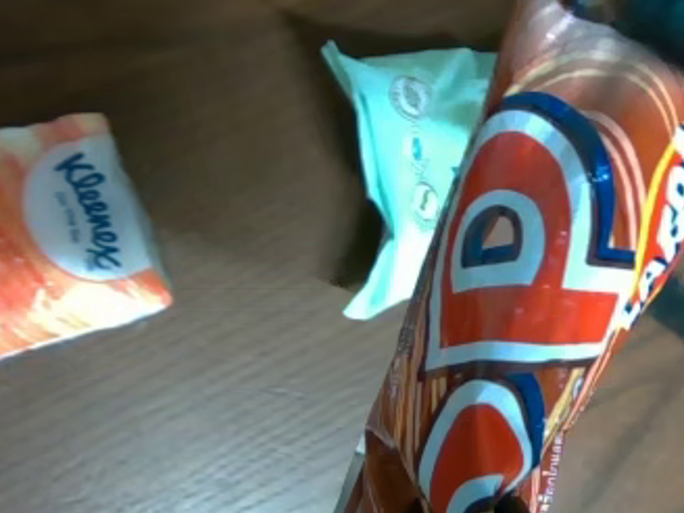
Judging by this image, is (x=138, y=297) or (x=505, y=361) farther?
(x=138, y=297)

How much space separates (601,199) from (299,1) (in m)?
0.175

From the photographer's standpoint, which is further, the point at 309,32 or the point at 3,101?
the point at 309,32

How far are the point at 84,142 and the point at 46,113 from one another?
3.4cm

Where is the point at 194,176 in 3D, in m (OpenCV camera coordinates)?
(-0.043, -0.024, 0.216)

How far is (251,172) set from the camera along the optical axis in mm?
220

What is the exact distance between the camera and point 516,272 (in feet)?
0.234

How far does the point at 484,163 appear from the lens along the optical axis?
0.079 metres

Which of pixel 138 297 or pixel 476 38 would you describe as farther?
pixel 476 38

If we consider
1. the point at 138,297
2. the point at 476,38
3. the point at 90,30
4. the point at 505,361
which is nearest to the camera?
the point at 505,361

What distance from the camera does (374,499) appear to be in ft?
0.270

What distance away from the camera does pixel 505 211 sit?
7.4 centimetres

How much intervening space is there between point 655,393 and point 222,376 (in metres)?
0.172

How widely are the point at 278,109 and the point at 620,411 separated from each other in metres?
0.173

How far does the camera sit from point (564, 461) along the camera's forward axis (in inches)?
9.81

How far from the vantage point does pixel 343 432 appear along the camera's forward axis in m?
0.227

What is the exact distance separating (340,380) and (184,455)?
0.174ft

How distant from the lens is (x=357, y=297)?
0.214 meters

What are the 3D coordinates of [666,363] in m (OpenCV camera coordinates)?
(0.134, 0.044, 0.262)

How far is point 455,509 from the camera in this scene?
0.224ft

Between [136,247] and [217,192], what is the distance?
0.131 ft

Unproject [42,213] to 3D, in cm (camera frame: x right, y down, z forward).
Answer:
(-7.0, -1.0, 17.6)

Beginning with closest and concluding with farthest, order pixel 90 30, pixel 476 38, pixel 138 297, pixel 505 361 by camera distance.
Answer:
1. pixel 505 361
2. pixel 138 297
3. pixel 90 30
4. pixel 476 38
